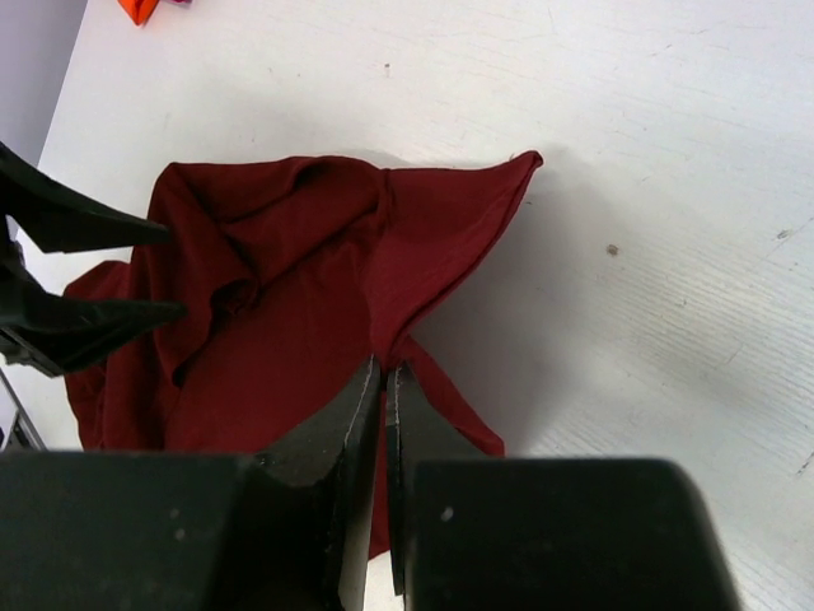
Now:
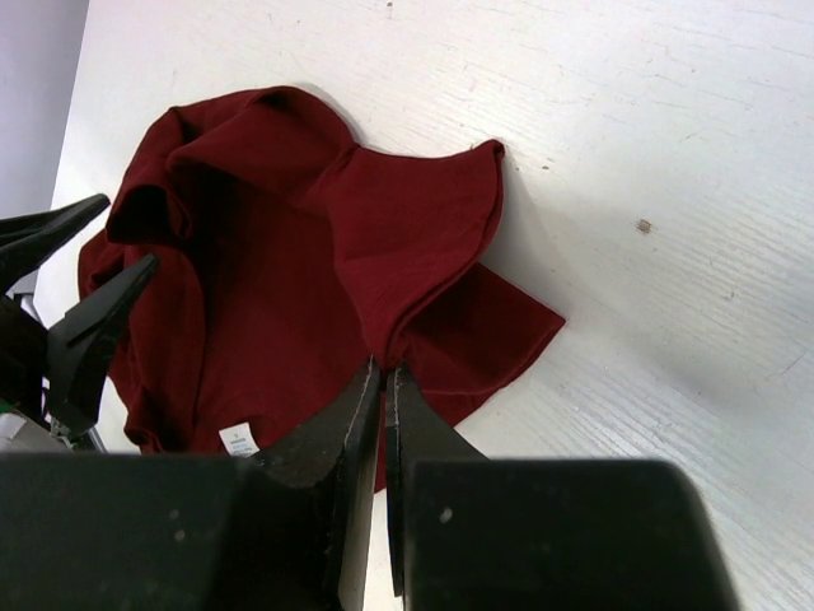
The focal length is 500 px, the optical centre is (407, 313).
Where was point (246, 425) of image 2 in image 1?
hidden
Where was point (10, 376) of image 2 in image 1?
moved
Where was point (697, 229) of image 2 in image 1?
[654, 251]
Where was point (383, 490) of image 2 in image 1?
on the gripper
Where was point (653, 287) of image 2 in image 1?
[621, 298]
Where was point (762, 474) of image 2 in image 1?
[716, 446]
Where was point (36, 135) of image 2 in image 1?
hidden
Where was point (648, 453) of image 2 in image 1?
[624, 439]
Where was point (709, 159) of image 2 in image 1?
[660, 197]
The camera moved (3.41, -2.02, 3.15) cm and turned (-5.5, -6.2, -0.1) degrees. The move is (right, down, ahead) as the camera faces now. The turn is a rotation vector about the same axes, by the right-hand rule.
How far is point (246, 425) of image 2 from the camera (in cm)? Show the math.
Same point in image 1: hidden, so can't triangulate
Depth by eye ≈ 38.1 cm
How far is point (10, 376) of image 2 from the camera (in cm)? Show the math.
Same point in image 1: it moved, so can't triangulate
Depth by eye ≈ 24.2 cm
